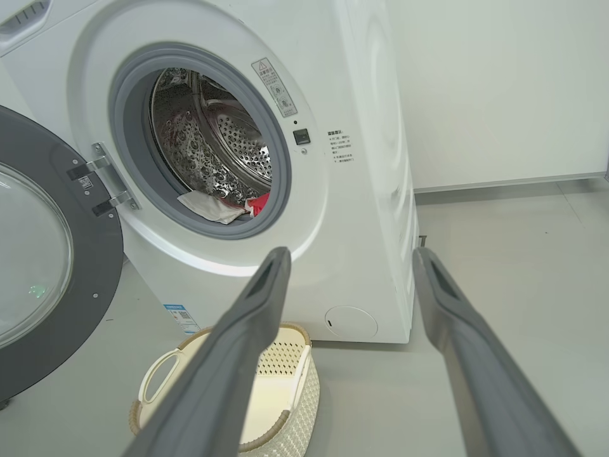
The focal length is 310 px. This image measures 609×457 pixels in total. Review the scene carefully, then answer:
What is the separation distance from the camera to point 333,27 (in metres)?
0.357

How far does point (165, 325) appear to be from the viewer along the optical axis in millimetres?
918

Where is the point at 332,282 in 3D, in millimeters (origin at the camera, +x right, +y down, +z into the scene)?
(50, 95, 544)

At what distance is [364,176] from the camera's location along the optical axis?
1.395 feet

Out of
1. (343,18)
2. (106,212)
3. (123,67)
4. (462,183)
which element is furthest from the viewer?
(462,183)

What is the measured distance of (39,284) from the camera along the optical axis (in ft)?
1.587

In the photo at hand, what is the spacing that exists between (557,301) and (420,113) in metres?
0.607

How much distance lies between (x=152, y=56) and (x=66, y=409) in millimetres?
805

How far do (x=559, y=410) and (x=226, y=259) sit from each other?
2.021ft

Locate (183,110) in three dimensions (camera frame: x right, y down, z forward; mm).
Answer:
(-229, -224, 632)

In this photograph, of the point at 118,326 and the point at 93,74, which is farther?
the point at 118,326

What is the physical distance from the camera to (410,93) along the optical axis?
0.872 meters

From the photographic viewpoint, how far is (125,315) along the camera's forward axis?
3.411 feet

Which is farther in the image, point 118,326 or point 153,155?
point 118,326

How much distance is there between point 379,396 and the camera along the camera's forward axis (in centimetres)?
52.4

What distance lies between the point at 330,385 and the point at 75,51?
66.7cm

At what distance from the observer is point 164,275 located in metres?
0.687

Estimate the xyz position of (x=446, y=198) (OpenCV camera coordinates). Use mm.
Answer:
(512, -111, 1081)

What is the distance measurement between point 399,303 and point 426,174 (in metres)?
0.588

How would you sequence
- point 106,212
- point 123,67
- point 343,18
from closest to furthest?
point 343,18, point 123,67, point 106,212

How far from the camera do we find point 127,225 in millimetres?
641

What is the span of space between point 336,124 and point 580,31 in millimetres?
731

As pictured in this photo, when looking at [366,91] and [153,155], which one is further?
[153,155]
